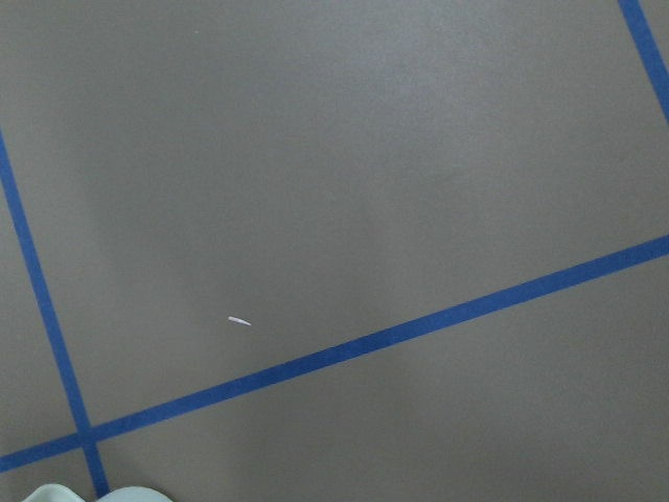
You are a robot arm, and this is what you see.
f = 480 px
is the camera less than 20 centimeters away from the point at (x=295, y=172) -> no
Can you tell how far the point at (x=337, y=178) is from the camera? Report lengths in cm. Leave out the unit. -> 29.0
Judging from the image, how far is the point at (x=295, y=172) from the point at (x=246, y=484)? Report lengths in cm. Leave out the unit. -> 19.2
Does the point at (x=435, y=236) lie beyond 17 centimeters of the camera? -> yes
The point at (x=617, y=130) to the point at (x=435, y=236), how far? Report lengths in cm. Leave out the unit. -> 11.5
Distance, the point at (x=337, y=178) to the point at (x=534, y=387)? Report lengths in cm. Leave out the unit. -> 16.4
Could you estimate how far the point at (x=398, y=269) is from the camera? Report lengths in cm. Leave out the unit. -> 28.2
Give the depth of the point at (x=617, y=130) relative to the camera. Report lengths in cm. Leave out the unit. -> 26.6
